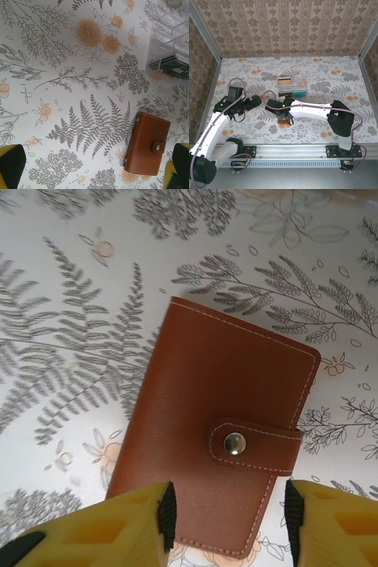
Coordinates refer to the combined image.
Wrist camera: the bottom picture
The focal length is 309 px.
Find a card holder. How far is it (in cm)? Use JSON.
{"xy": [210, 417], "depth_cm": 13.7}
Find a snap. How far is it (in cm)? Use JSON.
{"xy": [233, 442], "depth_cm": 13.4}
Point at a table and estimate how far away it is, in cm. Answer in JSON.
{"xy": [45, 426], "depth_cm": 15.1}
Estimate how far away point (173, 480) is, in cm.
13.9
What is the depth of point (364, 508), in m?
0.072
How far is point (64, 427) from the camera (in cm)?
15.2
